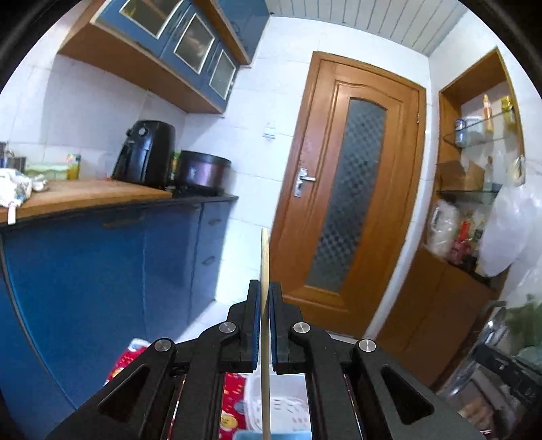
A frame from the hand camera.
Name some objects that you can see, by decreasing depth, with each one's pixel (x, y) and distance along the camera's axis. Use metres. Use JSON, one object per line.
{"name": "brown wooden door", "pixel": [344, 212], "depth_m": 1.224}
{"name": "dark rice cooker", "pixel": [204, 173], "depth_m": 1.019}
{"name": "white plastic bag", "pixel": [443, 222], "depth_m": 0.843}
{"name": "black air fryer", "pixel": [144, 158], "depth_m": 0.687}

